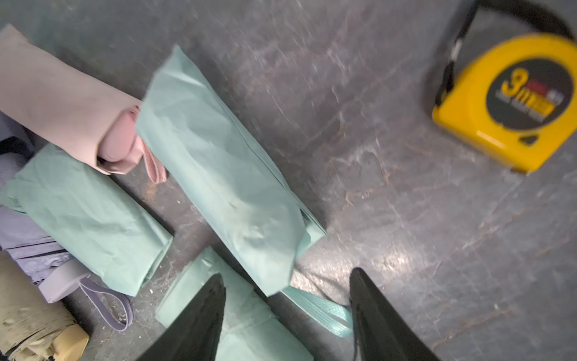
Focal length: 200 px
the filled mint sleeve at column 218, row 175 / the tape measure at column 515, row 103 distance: 17 cm.
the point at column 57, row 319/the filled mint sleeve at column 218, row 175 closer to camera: The filled mint sleeve at column 218, row 175.
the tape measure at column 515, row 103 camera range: 11 cm.
